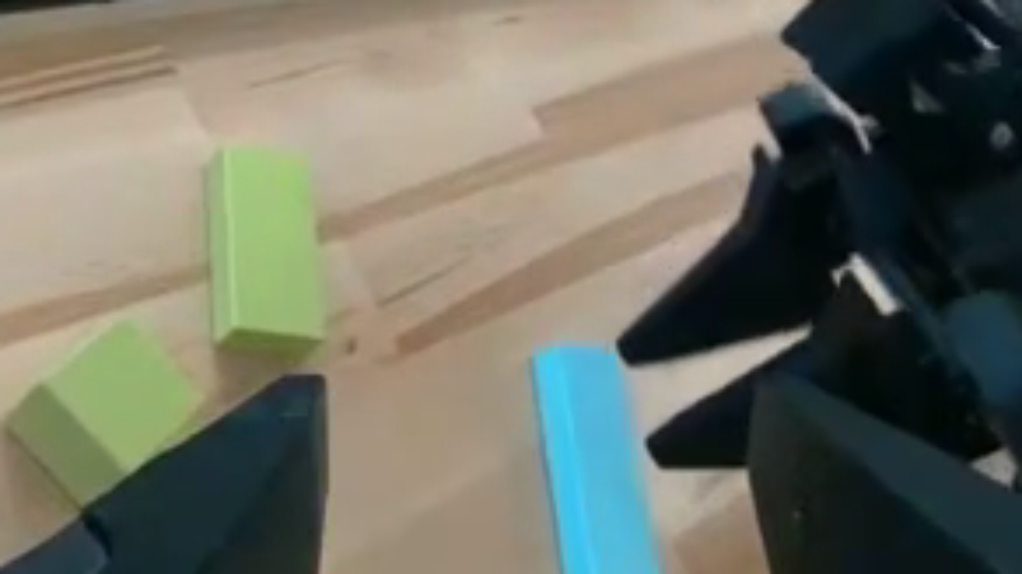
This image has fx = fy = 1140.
What is the depth value of the yellow-green bar at pixel (264,257)?
[a] 33 centimetres [b] 63 centimetres [c] 122 centimetres [d] 17 centimetres
[a] 33 centimetres
What's the distance to the yellow-green cube at pixel (103,414) from the camera position?
[a] 26 centimetres [b] 12 centimetres
[a] 26 centimetres
How wide should I open the fingers to get around the yellow-green bar at pixel (264,257)?
[a] 6 centimetres [b] 3 centimetres [c] 13 centimetres
[b] 3 centimetres
How far does the light blue bar at pixel (607,547) lie from the point of view of this shot?
[a] 35 centimetres [b] 65 centimetres [c] 19 centimetres
[a] 35 centimetres
